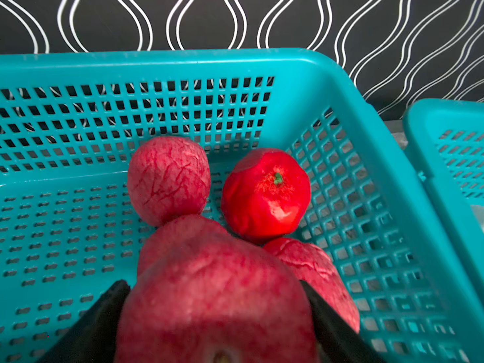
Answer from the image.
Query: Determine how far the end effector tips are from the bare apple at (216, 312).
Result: Looks like 34mm.
